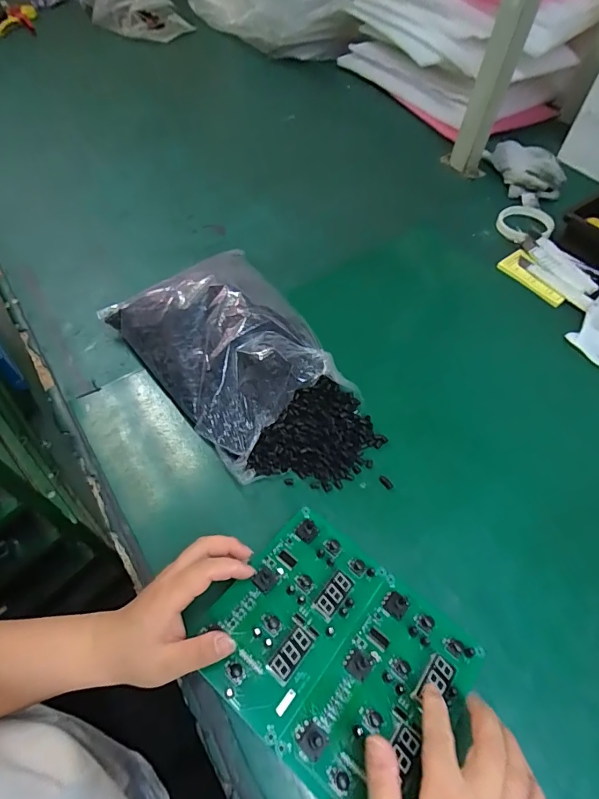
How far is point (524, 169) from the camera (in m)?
0.761
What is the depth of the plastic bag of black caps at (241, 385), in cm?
48.7
